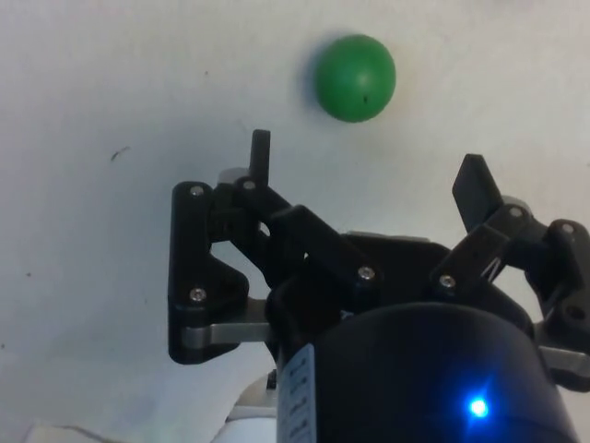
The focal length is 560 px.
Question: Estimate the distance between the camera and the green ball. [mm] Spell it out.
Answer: two hundred seventy-eight millimetres

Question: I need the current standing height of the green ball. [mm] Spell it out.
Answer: thirty-nine millimetres

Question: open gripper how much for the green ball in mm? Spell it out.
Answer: forty millimetres

